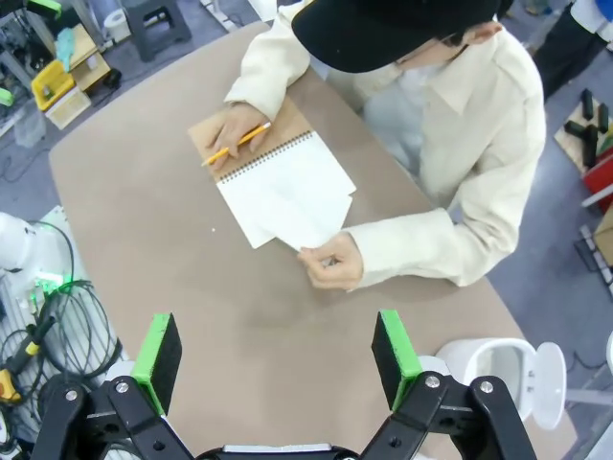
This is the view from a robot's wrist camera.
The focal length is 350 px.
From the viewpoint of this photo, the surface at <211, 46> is 68.9 cm away.
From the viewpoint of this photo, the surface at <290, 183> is 60.2 cm away.
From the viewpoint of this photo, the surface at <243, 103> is 59.1 cm away.
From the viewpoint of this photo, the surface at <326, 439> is 49.3 cm away.
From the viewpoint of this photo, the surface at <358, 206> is 59.6 cm away.
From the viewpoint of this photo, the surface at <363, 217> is 59.1 cm away.
